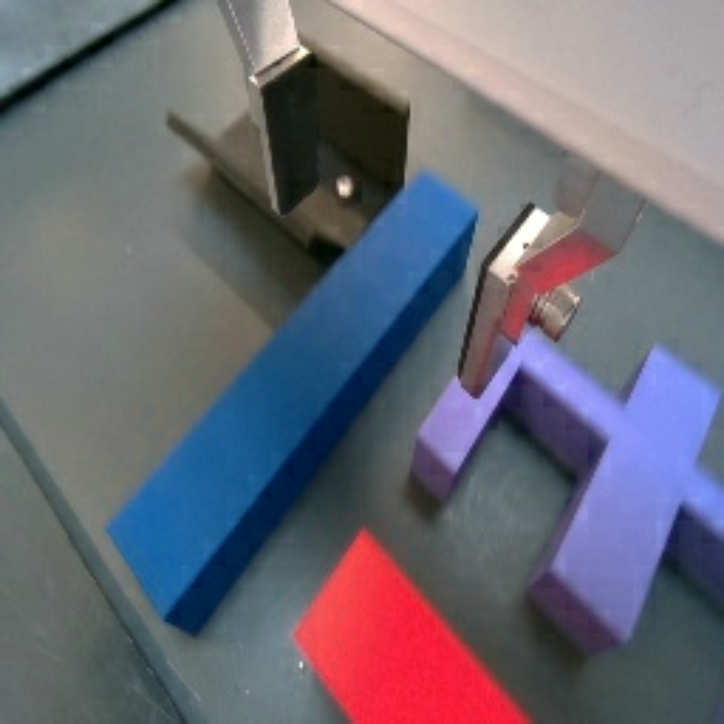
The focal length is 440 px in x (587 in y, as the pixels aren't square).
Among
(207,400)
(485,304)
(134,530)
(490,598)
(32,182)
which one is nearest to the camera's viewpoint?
(485,304)

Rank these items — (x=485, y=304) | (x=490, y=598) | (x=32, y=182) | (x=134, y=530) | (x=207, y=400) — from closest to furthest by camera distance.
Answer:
(x=485, y=304) < (x=134, y=530) < (x=490, y=598) < (x=207, y=400) < (x=32, y=182)

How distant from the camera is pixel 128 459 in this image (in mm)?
215

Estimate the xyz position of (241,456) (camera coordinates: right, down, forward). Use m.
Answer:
(-0.045, 0.029, 0.177)

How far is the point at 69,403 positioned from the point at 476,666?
0.217m

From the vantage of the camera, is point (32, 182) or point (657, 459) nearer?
point (657, 459)

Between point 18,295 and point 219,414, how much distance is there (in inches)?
6.52

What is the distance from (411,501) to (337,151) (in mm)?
183

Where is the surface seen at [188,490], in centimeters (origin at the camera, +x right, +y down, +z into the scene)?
(-6.4, 3.8, 17.1)

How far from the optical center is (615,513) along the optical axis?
172mm

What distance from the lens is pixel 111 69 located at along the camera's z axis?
349 mm

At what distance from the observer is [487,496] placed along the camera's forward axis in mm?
207

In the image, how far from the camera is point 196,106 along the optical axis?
32.9 cm

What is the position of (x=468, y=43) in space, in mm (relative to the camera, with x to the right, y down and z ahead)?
(18, -37, 68)

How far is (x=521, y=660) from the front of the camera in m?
0.179

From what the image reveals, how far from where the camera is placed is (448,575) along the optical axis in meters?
0.193

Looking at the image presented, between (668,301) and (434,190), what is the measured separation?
0.146m

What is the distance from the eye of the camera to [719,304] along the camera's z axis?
9.85 inches

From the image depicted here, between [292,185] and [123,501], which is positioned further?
[123,501]

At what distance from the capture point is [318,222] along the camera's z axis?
0.883 ft

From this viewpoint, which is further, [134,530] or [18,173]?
[18,173]

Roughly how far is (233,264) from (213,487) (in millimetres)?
125

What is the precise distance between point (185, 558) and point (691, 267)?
29.8 centimetres
